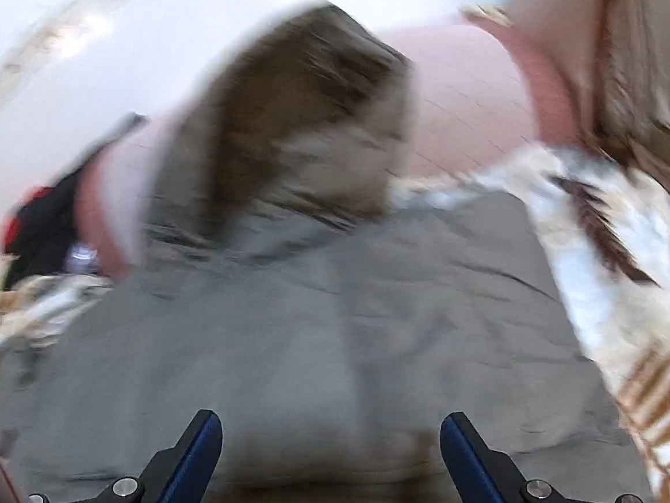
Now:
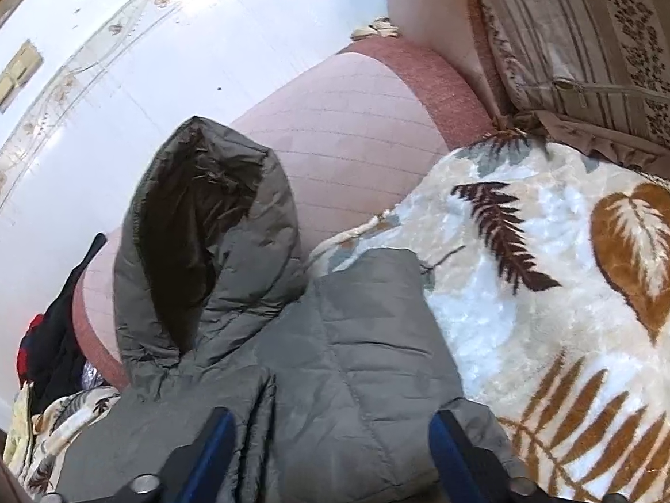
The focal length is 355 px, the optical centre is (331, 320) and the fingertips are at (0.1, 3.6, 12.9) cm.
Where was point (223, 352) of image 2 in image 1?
[275, 255]
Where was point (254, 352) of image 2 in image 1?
[327, 257]
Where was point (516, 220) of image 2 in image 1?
[609, 223]
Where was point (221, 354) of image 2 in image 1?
[272, 256]
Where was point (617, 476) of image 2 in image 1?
out of view
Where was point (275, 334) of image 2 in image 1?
[361, 247]
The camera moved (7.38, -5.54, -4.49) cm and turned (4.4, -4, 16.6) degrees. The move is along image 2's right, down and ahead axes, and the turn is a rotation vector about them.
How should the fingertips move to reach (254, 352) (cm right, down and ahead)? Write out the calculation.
In image 1: (327, 257)
Lens distortion: small
With the camera's turn undone = (327, 257) rotated by (-4.4, 4, -16.6) degrees = (338, 285)
Parallax in x = 338 - 254 = 84 px
Pixels from centre = 338 - 331 = 7 px
Depth = (focal length * move right - pixels from centre * move ahead) / parallax = (355 * 7.38 - 7 * (-4.49)) / 84 = (2619.9 - (-31.43)) / 84 = 2651.33 / 84 = 31.6 cm
Right of the camera ~ -7.0 cm
Down from the camera ~ 2.9 cm
Offset = (right, down, depth) - fingertips = (-7.0, 2.9, 31.6) - (0.1, 3.6, 12.9) = (-7.1, -0.7, 18.7) cm
If I closed now, would that point be between the fingertips? no
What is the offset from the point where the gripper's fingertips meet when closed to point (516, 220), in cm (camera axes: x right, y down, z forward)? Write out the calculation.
In image 1: (609, 223)
Lens distortion: too large to triangulate
Depth ~ 28.5 cm
Right of the camera ~ 17.0 cm
Down from the camera ~ -9.3 cm
Offset = (right, down, depth) - fingertips = (17.0, -9.3, 28.5) - (0.1, 3.6, 12.9) = (16.9, -12.9, 15.6) cm
If I closed now, would that point be between the fingertips? no
